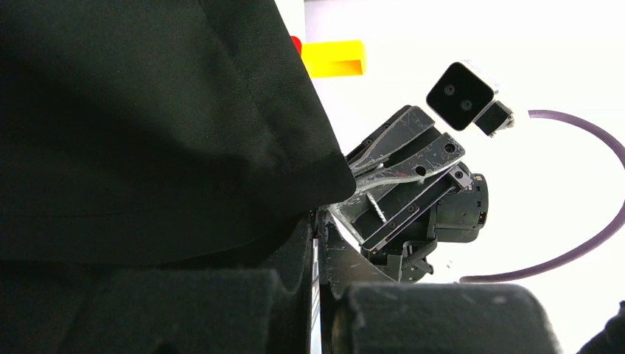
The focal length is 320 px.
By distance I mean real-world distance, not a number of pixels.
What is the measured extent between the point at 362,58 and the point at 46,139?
475mm

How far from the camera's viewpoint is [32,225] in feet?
0.340

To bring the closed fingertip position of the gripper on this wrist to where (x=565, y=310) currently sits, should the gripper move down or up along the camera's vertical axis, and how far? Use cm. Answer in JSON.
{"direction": "down", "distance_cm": 27.3}

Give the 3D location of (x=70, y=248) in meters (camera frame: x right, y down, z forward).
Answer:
(-0.086, 0.025, 0.109)

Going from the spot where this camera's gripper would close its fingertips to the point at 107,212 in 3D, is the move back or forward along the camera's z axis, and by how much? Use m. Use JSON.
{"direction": "back", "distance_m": 0.030}

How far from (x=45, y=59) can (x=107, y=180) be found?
0.045 metres

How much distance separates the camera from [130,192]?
0.126m

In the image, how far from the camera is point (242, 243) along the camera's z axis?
14.4 centimetres

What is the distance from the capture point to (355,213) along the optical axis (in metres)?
0.224

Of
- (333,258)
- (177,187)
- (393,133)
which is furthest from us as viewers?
(393,133)

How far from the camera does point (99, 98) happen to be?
0.117m

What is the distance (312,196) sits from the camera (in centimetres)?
15.1

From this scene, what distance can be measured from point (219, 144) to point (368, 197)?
11.5 cm

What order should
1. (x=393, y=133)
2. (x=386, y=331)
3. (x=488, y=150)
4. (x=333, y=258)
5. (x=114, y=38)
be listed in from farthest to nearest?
(x=488, y=150) → (x=393, y=133) → (x=114, y=38) → (x=333, y=258) → (x=386, y=331)

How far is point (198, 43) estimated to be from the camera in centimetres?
12.8

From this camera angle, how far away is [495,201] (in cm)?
73.2

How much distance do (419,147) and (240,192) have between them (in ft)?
0.455

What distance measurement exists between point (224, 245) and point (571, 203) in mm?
818

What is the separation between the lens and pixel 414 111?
9.39 inches

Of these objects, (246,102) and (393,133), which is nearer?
(246,102)

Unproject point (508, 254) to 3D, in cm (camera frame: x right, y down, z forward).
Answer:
(44.8, 18.1, 74.3)

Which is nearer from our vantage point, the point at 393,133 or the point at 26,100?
the point at 26,100

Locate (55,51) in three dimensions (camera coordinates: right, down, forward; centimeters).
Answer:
(-8.8, -4.2, 10.5)

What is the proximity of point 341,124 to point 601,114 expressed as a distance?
1.821ft

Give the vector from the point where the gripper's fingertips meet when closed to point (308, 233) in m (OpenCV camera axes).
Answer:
(-0.003, 0.001, -0.033)

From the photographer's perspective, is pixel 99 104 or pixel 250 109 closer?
pixel 99 104

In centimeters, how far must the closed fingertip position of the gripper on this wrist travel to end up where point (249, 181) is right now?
3.6
